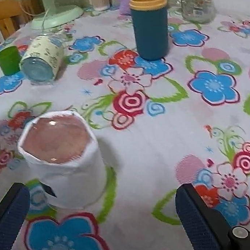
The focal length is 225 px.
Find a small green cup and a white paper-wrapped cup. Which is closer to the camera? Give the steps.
Small green cup: at (8, 61), depth ≈ 41.5 cm
White paper-wrapped cup: at (63, 166), depth ≈ 16.3 cm
Compare the depths: 16.3 < 41.5
Closer to the camera: white paper-wrapped cup
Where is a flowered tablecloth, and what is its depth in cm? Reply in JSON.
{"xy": [176, 133], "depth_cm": 25.0}
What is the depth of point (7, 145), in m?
0.29
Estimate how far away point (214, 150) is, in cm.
22.4
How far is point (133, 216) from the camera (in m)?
0.19
